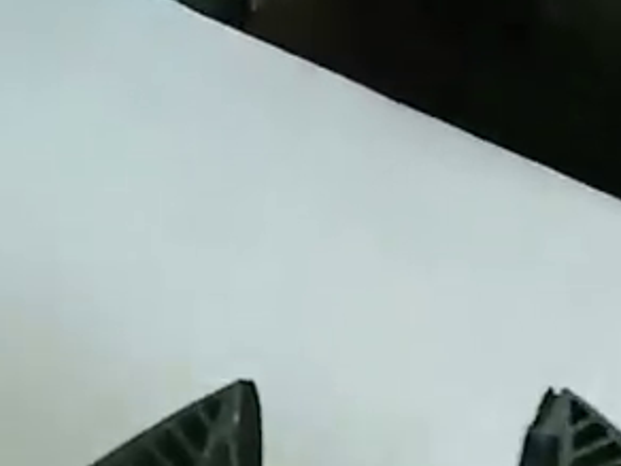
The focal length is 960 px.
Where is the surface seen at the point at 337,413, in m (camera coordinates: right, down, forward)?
(0.011, 0.072, 0.380)

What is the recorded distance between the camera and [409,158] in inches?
18.31

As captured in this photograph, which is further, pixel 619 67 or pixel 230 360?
pixel 619 67

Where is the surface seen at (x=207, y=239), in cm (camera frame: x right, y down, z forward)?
(-4.6, 0.3, 42.7)

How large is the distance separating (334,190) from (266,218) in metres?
0.04

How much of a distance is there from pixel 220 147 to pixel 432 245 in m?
0.11

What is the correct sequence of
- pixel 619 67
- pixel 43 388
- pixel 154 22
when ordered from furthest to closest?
pixel 619 67
pixel 154 22
pixel 43 388

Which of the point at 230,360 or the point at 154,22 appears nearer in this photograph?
the point at 230,360

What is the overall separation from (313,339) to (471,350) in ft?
0.22

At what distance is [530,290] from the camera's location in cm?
42.3

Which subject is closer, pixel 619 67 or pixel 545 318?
pixel 545 318

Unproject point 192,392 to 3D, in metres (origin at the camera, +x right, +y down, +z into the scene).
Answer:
(-0.047, 0.064, 0.381)

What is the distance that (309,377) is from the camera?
38.9 cm

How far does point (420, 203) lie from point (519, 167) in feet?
0.19

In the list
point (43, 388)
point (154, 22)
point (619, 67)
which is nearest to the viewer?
point (43, 388)

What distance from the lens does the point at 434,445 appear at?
0.38 m

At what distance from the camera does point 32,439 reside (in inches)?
14.33

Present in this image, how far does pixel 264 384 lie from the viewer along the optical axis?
15.18 inches

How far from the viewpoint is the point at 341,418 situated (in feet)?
1.24

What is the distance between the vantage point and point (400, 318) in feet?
1.34

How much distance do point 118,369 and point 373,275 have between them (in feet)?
0.38

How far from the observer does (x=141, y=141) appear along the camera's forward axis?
458mm

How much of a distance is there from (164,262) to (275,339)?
0.06 meters
